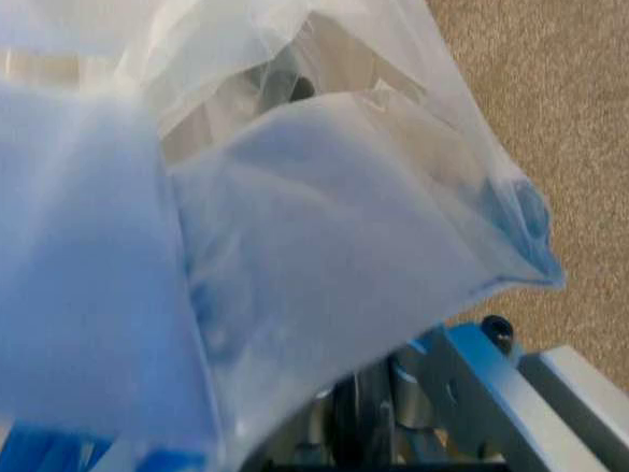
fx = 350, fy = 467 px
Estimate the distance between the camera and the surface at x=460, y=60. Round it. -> ~38 cm
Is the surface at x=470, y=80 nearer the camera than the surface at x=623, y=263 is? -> no
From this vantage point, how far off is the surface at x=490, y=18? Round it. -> ~38 cm
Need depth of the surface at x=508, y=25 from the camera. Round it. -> ~37 cm
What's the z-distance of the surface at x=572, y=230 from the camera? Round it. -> ~31 cm
